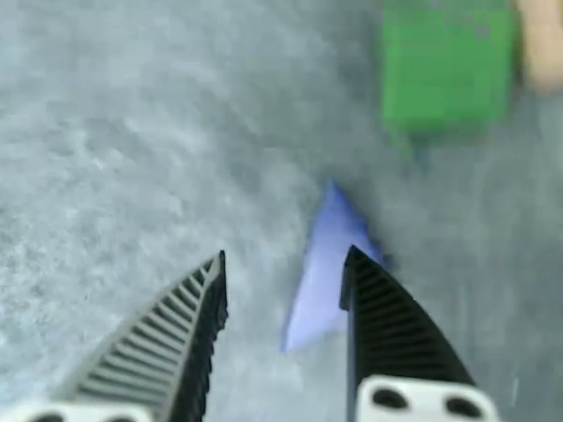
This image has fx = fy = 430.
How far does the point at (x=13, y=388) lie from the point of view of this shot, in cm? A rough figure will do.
The point at (x=13, y=388) is at a depth of 17 cm.
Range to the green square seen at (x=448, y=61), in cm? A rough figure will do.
The distance from the camera to the green square seen at (x=448, y=61) is 12 cm.
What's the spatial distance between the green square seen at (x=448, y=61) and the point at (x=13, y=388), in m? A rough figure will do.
The direct distance between the green square seen at (x=448, y=61) and the point at (x=13, y=388) works out to 0.20 m.
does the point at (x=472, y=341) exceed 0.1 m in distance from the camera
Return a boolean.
true
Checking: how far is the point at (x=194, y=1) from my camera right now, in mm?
From the lens, the point at (x=194, y=1) is about 130 mm away.
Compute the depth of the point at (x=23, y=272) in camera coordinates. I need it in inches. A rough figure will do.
The distance from the camera to the point at (x=23, y=272) is 6 in.
